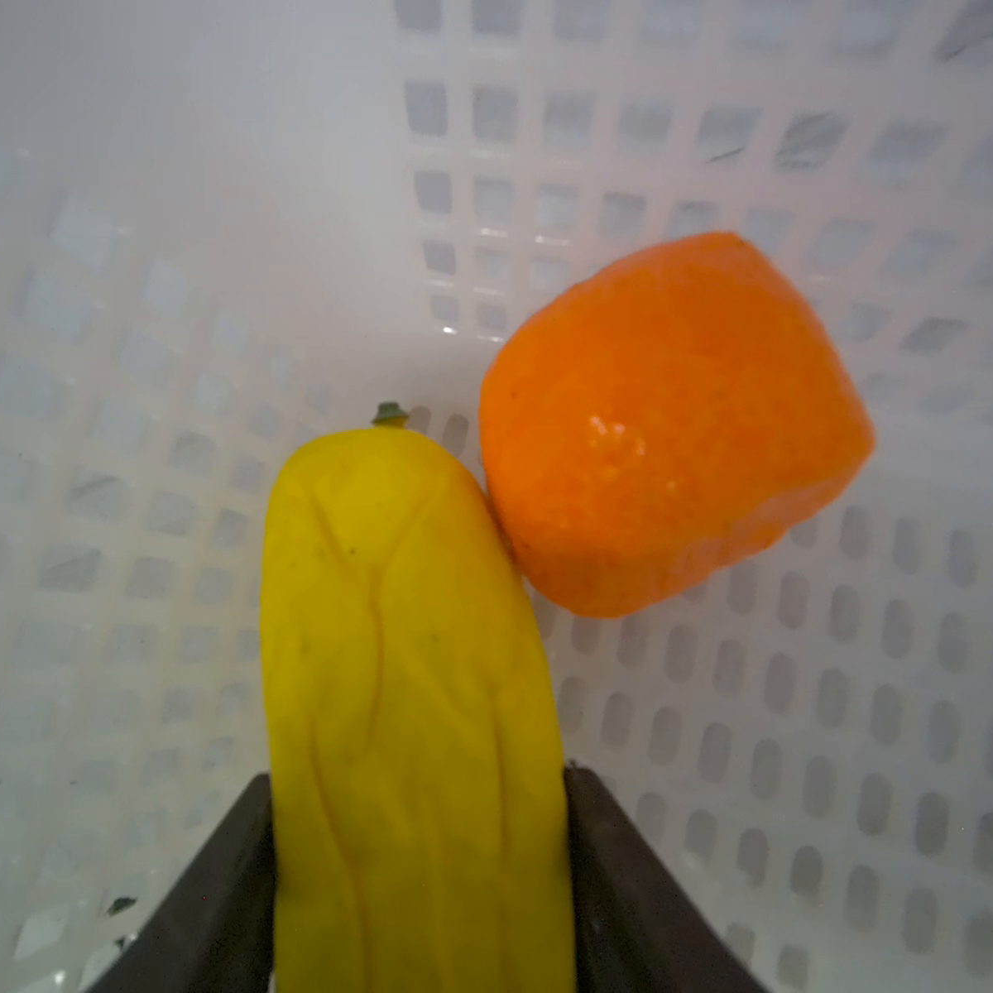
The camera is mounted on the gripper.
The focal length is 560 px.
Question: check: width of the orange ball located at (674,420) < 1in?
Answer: nope

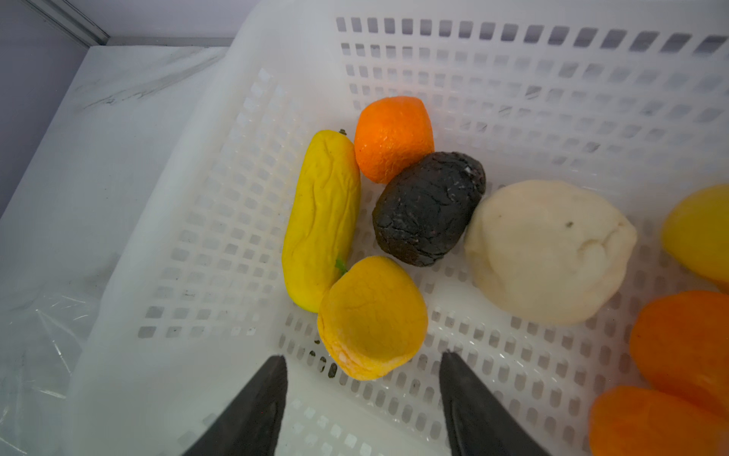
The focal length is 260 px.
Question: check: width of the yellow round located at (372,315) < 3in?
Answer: yep

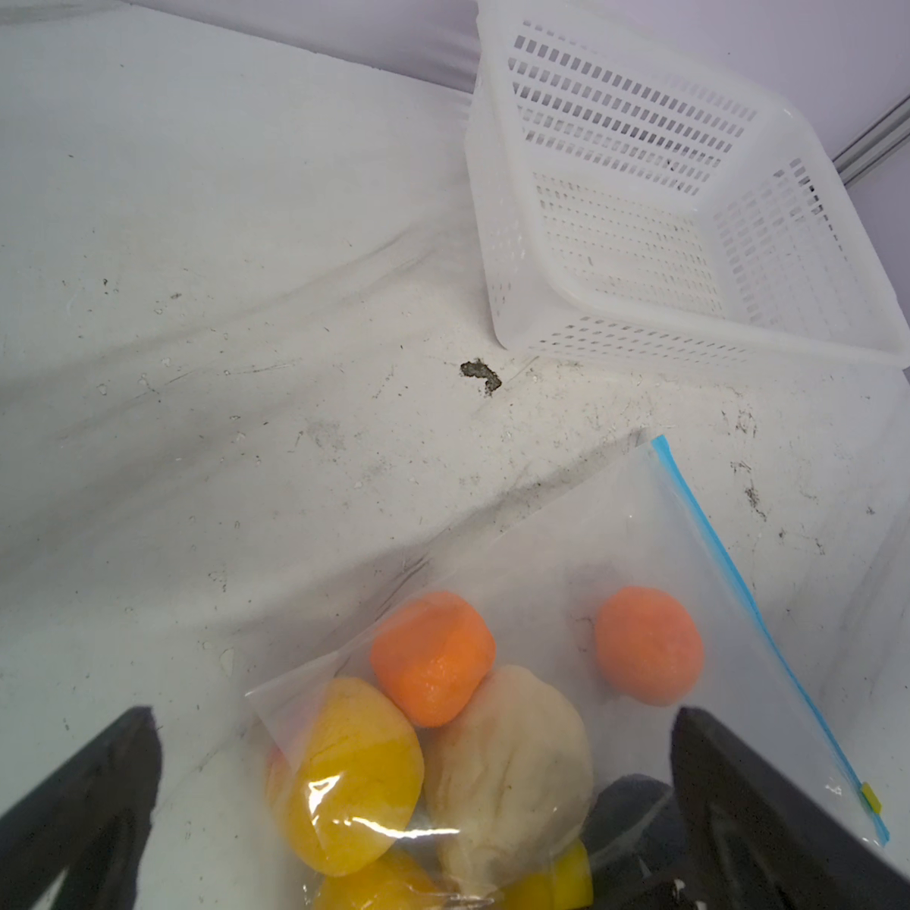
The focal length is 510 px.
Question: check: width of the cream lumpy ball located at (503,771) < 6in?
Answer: yep

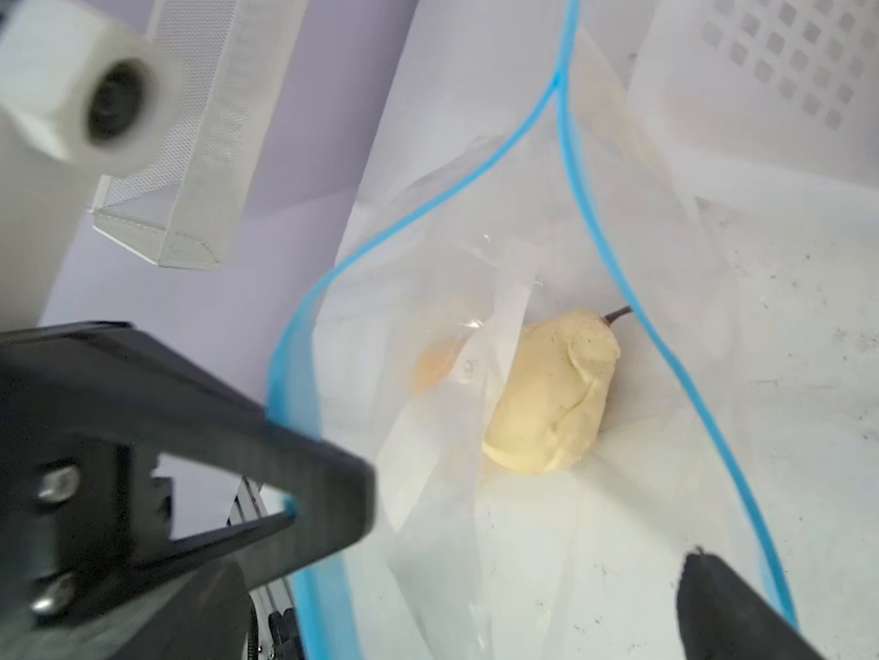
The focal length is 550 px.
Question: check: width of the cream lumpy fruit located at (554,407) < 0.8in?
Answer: nope

